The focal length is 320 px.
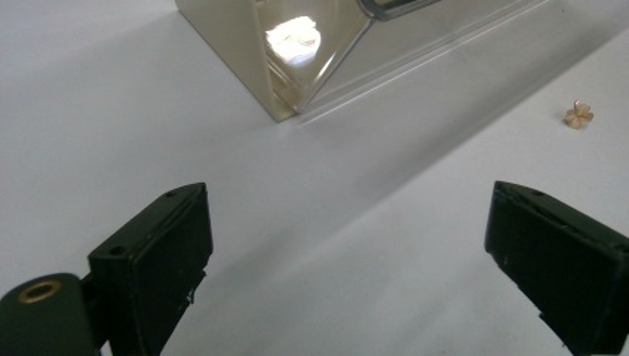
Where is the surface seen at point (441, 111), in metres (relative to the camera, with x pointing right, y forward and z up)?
(0.070, 0.178, 0.037)

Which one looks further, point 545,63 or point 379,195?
point 545,63

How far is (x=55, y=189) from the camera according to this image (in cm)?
13.8

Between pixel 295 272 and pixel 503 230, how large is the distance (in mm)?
74

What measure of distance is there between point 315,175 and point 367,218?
0.03 m

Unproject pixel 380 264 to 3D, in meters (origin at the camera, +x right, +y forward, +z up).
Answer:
(0.026, 0.128, -0.034)

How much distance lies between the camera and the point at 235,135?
0.16m

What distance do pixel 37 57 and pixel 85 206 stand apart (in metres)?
0.12

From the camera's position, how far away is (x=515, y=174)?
156mm

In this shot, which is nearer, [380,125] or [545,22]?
[380,125]

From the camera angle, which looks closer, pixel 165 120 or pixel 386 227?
pixel 386 227

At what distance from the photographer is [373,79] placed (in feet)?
0.62

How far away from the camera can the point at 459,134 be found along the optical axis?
17.0cm

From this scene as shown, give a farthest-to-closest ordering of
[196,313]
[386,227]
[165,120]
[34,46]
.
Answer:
[34,46] > [165,120] > [386,227] > [196,313]

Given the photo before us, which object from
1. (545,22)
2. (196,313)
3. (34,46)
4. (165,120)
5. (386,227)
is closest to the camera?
(196,313)

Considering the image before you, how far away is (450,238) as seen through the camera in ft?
0.45

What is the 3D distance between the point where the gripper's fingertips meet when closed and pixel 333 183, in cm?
3.5

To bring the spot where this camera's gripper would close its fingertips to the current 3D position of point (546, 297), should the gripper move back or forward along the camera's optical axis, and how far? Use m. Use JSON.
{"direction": "back", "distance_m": 0.043}

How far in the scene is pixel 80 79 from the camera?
17.6 centimetres

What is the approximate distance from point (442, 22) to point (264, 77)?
150mm

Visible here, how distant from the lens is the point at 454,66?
7.92 inches

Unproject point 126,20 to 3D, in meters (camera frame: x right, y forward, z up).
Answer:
(-0.123, 0.209, 0.103)

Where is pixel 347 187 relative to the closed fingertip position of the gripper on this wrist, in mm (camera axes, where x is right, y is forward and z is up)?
(5, 34, 3)

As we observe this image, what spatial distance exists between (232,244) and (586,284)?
109 mm

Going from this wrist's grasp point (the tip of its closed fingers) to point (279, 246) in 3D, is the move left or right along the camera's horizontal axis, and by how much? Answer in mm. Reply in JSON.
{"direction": "left", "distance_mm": 24}

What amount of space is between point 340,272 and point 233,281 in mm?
41

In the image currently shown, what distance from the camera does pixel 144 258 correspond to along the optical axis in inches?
2.42
